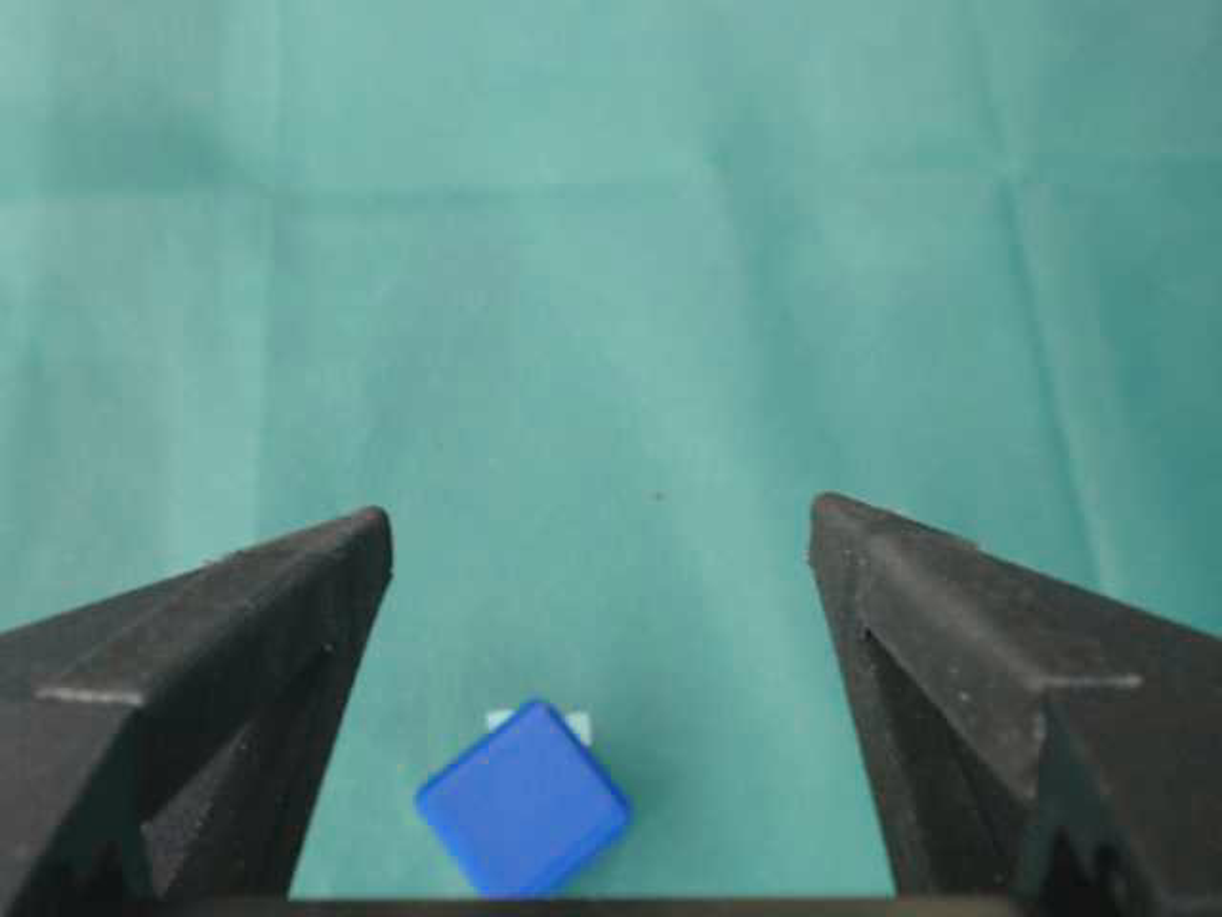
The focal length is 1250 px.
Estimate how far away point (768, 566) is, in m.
0.351
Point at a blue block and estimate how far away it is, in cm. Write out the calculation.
Pixel: (526, 799)
Edges: (458, 860), (591, 756)
Size in pixels = √((591 − 458)² + (860 − 756)²) = 169 px
Physical size ≈ 3.7 cm
Depth = focal length × physical size / size in pixels = 1250 × 3.7 / 169 = 27.4 cm
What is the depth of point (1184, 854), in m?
0.078
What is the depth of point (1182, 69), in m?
0.401
